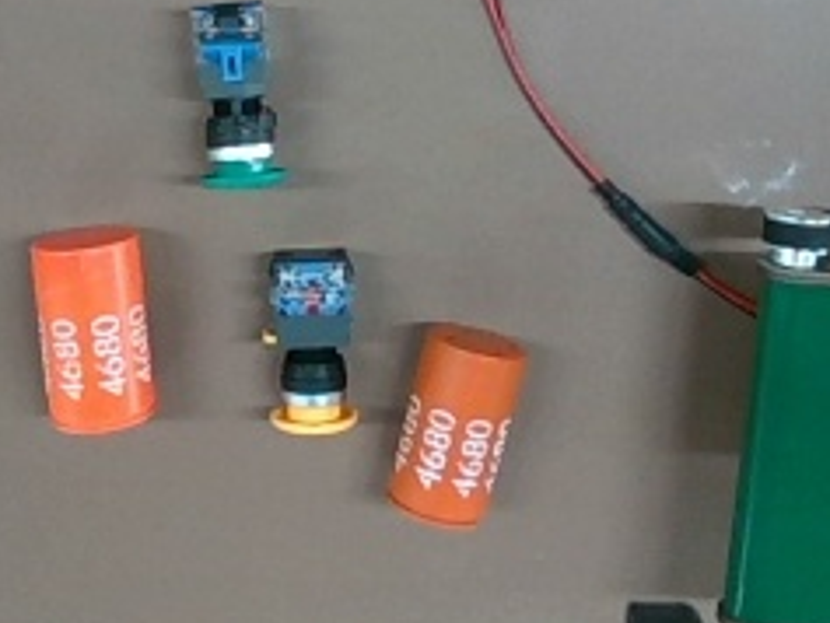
[INFO] the orange cylinder at (467, 365) span across: 0.044 meters
[INFO] the orange cylinder at (467, 365) len: 0.083 meters
